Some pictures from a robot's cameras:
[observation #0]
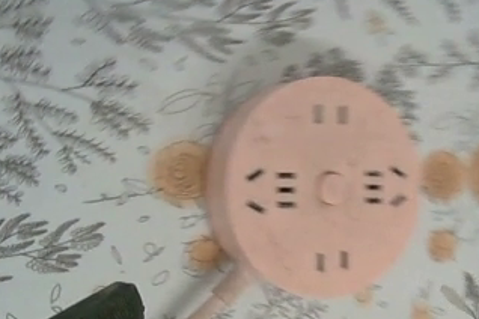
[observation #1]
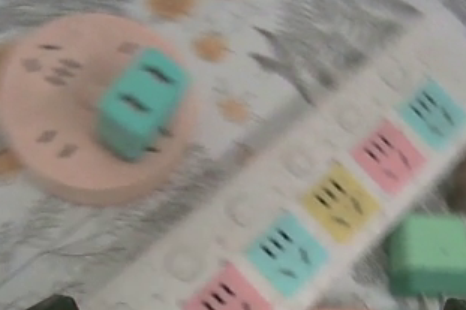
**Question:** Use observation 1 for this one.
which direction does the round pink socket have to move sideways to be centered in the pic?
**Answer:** Right.

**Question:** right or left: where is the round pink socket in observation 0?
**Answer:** Right.

